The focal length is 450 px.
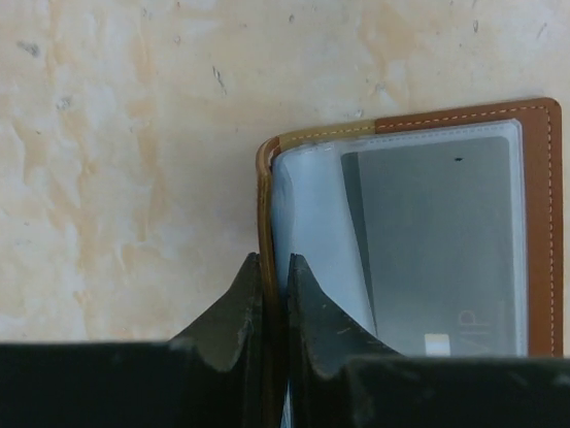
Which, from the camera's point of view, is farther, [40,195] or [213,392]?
[40,195]

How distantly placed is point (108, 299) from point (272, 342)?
0.393 ft

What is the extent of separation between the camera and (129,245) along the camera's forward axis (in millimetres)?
191

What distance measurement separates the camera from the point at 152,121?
173 millimetres

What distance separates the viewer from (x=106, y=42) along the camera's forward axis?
0.552 feet

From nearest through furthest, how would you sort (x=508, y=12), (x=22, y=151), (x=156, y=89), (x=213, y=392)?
(x=213, y=392), (x=508, y=12), (x=156, y=89), (x=22, y=151)

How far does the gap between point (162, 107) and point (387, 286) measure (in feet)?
0.36

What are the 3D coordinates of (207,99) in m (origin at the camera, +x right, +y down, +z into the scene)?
(-0.029, -0.043, 0.166)

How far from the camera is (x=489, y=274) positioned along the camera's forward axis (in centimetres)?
16.0

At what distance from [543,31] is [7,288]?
24.6 centimetres

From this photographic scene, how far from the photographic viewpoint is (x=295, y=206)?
165 millimetres

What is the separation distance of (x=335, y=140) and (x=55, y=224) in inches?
5.11

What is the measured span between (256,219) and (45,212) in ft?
0.32

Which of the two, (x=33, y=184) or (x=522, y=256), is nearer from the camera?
(x=522, y=256)

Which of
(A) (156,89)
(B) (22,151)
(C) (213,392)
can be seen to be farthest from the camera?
(B) (22,151)

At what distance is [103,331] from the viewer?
0.21m

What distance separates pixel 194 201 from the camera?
0.18 m

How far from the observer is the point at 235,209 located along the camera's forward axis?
0.18 metres

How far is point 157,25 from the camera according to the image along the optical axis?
162 mm

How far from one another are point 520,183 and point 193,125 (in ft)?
0.39

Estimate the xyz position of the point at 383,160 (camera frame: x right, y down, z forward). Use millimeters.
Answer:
(35, -19, 157)

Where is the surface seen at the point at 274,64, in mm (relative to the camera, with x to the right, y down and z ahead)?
(-4, -53, 158)

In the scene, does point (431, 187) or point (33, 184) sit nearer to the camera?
point (431, 187)
